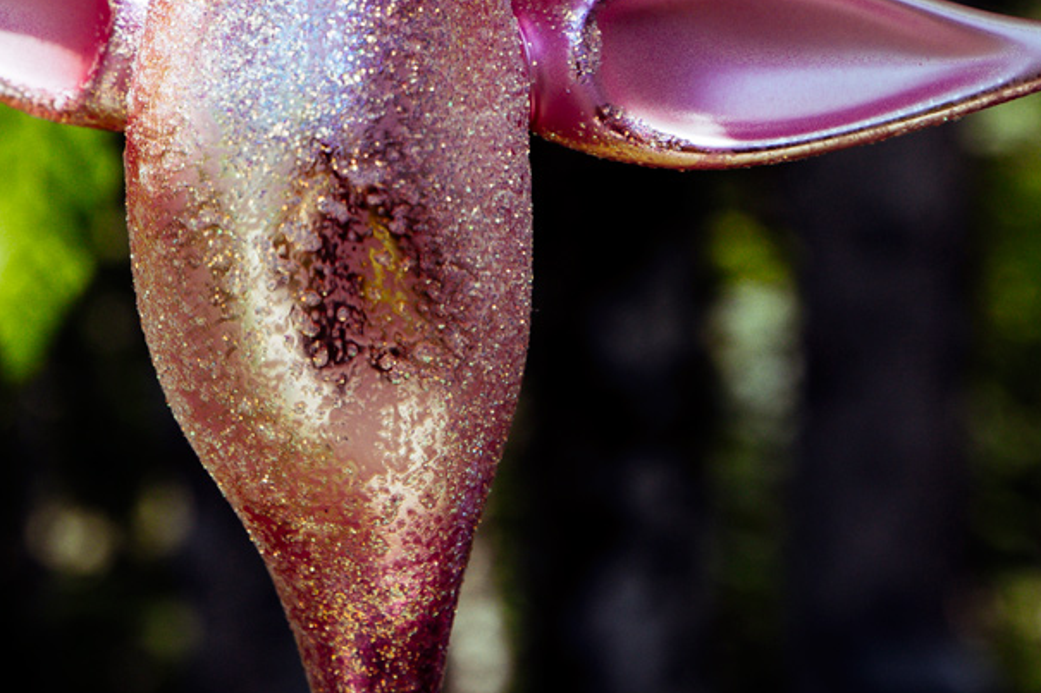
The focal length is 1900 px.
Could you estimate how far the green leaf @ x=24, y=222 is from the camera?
About 0.249 m

